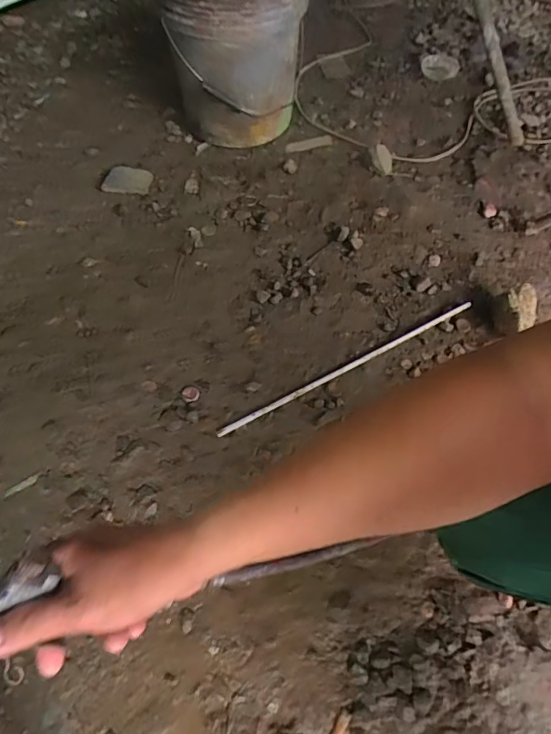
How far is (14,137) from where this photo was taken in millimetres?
1045

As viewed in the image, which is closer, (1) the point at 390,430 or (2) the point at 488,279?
(1) the point at 390,430

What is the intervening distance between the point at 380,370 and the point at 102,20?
1.289 m

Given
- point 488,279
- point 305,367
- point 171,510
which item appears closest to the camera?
point 171,510

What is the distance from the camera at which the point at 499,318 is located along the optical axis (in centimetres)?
77.1

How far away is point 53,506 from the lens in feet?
2.193

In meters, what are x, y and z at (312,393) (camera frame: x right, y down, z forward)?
(0.058, 0.040, 0.745)

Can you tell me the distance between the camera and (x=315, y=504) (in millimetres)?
310

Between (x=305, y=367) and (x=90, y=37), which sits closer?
(x=305, y=367)

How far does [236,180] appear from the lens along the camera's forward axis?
3.224ft

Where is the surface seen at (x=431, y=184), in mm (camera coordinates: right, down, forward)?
(329, -388, 972)

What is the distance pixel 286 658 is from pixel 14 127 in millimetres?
1199

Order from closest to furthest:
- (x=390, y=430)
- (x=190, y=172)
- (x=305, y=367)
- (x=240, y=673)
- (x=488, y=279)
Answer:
(x=390, y=430) → (x=240, y=673) → (x=305, y=367) → (x=488, y=279) → (x=190, y=172)

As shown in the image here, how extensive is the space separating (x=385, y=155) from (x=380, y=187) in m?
0.079

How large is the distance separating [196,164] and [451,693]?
990 millimetres

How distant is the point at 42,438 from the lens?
714 millimetres

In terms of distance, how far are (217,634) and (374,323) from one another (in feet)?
1.693

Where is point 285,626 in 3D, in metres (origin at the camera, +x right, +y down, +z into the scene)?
(0.013, 0.316, 0.604)

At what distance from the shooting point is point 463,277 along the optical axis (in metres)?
0.865

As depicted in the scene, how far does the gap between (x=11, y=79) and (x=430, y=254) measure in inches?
44.70

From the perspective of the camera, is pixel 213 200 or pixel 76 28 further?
pixel 76 28

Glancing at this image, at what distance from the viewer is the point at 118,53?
1.188 meters

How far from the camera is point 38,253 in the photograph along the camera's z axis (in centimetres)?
88.4
